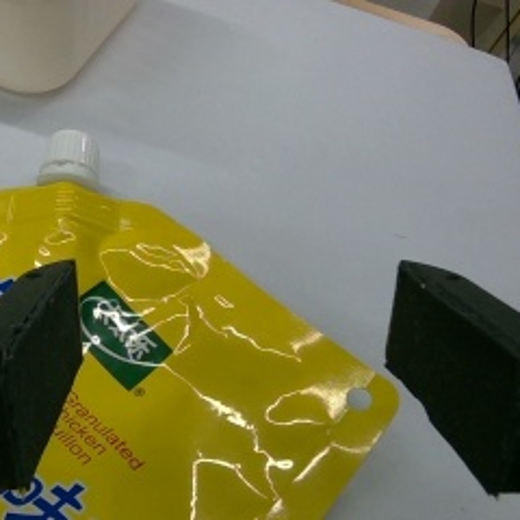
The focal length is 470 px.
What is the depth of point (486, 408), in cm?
7.2
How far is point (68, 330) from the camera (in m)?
0.090
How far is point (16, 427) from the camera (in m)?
0.067
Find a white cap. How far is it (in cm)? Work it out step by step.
Location: (72, 161)
Edges: (47, 157), (99, 160)
Span in the image = √((99 - 47)² + (160 - 157)²) = 52 px
Physical span ≈ 1.8 cm
Distance = focal length × physical span / span in the image = 470 × 1.8 / 52 = 16.3 cm
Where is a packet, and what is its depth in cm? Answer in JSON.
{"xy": [213, 427], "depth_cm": 13.2}
